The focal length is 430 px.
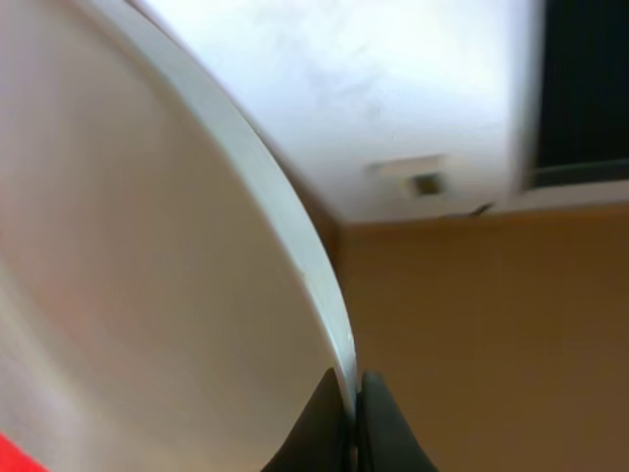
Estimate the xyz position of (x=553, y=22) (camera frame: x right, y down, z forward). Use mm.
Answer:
(247, -220, 414)

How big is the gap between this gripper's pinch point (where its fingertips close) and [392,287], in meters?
0.79

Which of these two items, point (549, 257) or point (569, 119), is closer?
point (569, 119)

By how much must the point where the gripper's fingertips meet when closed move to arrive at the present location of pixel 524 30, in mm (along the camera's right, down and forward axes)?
(214, -251, 333)

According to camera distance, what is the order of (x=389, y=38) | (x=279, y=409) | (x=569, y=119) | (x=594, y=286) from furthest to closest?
(x=594, y=286), (x=569, y=119), (x=389, y=38), (x=279, y=409)

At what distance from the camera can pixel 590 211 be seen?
29.42 inches

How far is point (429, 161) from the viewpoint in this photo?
0.69 metres

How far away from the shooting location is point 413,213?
0.88 metres

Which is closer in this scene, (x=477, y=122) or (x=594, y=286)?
(x=477, y=122)

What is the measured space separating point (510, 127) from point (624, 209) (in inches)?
13.32

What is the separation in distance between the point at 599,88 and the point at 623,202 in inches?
13.67

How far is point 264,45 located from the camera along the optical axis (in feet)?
1.62

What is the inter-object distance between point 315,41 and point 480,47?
0.18 m

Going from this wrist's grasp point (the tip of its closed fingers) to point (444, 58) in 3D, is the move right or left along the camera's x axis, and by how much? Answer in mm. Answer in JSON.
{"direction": "right", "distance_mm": 142}

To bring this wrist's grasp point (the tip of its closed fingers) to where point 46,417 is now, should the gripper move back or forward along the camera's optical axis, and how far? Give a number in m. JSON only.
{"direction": "forward", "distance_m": 0.076}

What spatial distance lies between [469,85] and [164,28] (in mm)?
364

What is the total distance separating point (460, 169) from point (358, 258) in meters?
0.31

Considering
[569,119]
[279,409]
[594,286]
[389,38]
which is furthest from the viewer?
[594,286]

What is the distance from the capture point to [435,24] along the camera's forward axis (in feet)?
1.43

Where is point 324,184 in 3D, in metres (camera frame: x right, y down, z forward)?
(0.021, -0.098, 0.805)

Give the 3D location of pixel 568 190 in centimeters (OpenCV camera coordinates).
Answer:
(46.0, -8.2, 73.1)

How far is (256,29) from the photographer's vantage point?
0.47 metres

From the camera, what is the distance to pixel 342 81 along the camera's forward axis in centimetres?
53.4

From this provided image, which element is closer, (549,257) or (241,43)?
(241,43)

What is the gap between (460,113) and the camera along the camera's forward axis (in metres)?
0.56

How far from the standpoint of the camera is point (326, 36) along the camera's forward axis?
46.8 centimetres

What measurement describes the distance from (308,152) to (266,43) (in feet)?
0.77
